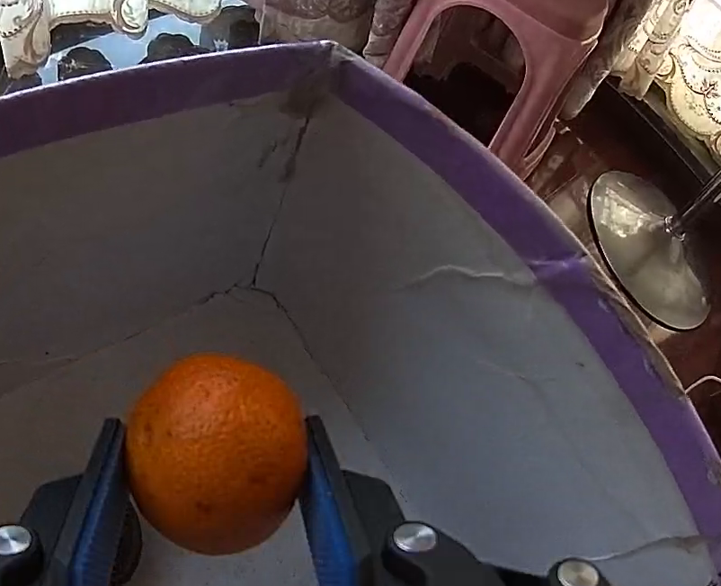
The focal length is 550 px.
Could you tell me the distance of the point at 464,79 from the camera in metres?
1.211

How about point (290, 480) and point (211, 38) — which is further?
point (211, 38)

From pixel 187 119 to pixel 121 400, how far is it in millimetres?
108

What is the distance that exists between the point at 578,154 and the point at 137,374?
4.619ft

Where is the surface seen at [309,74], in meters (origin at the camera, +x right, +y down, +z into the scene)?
(-0.010, -0.051, 0.124)

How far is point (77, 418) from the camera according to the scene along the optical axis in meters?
0.170

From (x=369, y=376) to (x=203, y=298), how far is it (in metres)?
0.068

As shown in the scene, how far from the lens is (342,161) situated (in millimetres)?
143

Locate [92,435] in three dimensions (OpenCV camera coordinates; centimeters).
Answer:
(-9.0, 4.9, 16.9)

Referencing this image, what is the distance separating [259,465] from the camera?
93mm

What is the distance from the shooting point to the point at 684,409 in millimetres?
111

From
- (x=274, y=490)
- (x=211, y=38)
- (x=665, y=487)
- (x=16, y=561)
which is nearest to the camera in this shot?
(x=16, y=561)

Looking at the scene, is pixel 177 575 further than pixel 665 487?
Yes

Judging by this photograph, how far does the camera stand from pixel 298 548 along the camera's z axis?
0.174 meters

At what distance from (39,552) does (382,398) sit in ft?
0.439

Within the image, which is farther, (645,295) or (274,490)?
(645,295)

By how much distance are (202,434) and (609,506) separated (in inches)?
4.26

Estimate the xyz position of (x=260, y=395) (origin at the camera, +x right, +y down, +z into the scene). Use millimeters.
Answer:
(-18, 19, 99)

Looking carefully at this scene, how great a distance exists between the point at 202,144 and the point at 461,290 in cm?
7.4

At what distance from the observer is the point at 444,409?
166 mm

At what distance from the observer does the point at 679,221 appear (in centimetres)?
118.3

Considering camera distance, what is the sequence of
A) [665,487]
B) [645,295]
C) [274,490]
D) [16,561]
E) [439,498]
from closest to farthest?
[16,561] < [274,490] < [665,487] < [439,498] < [645,295]

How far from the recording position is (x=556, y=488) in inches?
5.62
